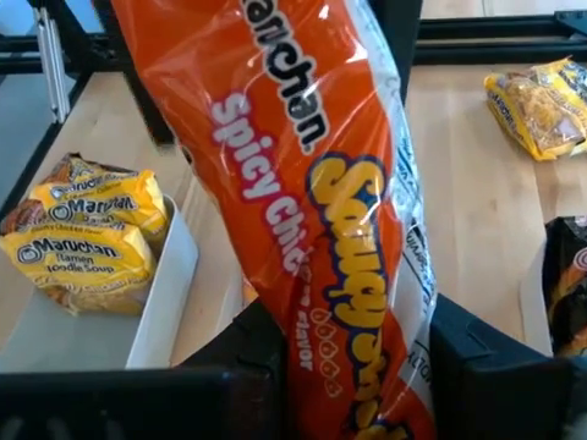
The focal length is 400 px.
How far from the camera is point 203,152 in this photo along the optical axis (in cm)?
7.1

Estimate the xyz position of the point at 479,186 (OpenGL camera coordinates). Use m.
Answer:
(0.207, 0.037, -0.431)

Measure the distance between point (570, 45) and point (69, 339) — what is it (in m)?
0.688

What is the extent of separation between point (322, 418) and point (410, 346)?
21 mm

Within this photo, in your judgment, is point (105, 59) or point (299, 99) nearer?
point (299, 99)

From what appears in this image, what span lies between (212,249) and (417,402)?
1.269 ft

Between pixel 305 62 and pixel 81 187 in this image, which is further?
pixel 81 187

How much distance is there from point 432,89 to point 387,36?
47.3cm

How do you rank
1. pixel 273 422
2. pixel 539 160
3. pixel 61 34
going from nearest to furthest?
pixel 273 422, pixel 539 160, pixel 61 34

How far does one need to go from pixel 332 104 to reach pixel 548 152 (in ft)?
1.445

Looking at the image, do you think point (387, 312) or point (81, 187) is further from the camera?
point (81, 187)

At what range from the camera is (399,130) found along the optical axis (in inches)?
2.92

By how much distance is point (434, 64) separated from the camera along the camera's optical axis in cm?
53.7

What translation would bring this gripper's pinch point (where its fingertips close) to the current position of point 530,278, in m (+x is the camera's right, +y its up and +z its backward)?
(0.194, -0.033, -0.231)

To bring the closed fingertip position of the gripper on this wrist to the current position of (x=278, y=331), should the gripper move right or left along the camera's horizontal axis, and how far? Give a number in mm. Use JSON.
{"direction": "left", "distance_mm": 17}

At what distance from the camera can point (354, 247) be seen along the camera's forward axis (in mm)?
69

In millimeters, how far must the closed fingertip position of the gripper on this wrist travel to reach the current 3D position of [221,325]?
312

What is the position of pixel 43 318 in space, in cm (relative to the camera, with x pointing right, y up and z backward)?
(-24.5, -9.6, -39.3)

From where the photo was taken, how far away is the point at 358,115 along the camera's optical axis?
0.068m

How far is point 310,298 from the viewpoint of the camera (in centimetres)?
7.0

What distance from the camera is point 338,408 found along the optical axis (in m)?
0.072

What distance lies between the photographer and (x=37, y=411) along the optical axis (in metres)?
0.037

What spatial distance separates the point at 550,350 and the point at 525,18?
1.534 ft

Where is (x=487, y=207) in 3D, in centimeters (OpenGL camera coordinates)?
(20.8, 1.4, -41.7)

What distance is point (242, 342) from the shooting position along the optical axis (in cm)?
6.6

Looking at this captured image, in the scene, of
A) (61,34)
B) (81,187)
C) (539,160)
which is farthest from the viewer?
(61,34)

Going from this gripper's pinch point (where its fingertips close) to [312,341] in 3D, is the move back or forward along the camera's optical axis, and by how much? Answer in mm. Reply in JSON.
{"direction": "back", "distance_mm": 38}
